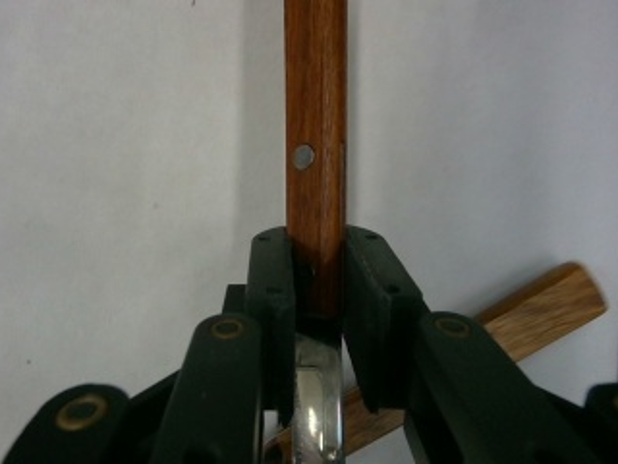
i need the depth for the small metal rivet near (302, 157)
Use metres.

0.084 meters from the camera.

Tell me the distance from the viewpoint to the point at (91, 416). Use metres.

The depth is 0.052 meters.

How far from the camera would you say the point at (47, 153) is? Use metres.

That's 0.119 meters.

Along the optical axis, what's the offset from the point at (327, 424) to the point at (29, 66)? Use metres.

The gap is 0.039 meters.

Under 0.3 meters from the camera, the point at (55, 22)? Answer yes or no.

yes

